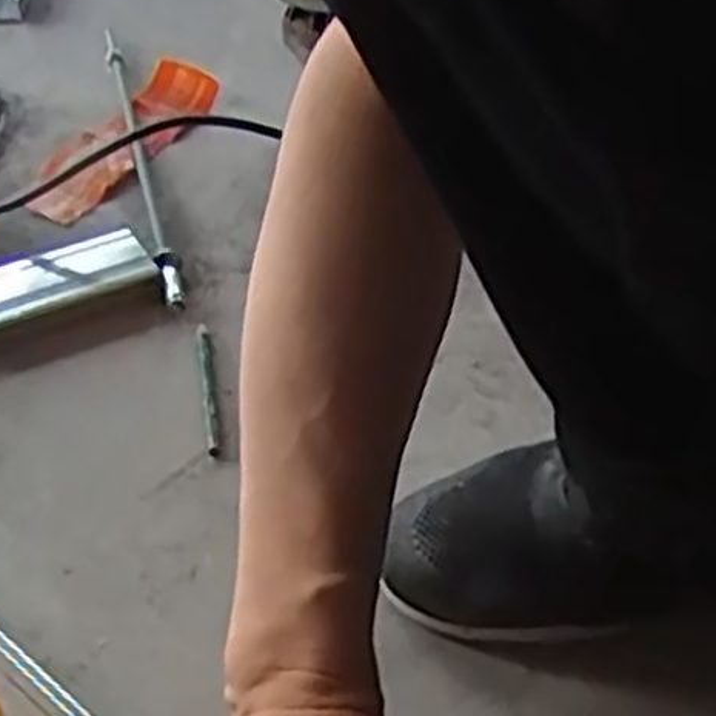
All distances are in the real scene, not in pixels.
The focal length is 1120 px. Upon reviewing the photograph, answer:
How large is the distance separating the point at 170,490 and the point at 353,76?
23.6 cm

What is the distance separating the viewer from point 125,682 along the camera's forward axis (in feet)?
1.584

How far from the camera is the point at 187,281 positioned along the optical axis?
67.9 cm

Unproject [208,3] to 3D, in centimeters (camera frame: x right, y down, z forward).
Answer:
(-12.3, -28.8, 93.2)

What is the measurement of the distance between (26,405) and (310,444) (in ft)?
0.818

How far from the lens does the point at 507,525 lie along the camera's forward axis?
50.6 cm

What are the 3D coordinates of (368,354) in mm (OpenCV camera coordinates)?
(4, -1, 425)

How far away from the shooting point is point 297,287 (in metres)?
0.424

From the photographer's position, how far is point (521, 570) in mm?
493

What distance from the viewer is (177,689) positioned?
19.11 inches

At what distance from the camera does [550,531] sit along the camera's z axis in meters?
0.497

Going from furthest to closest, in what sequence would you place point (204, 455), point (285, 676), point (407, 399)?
point (204, 455), point (407, 399), point (285, 676)

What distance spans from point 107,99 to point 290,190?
43.3cm

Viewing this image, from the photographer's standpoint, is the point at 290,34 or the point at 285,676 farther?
the point at 290,34

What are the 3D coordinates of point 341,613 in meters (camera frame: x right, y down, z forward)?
(-0.006, 0.093, 0.401)

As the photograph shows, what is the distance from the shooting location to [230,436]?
0.587 m

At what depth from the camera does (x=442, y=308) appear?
1.488 ft

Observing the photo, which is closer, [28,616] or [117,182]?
[28,616]

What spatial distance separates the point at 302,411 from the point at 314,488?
0.095 ft

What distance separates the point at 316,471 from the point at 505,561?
0.423 feet

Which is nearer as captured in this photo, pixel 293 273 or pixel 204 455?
pixel 293 273

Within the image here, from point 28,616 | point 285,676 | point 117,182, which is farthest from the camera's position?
point 117,182

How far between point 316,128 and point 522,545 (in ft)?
0.666
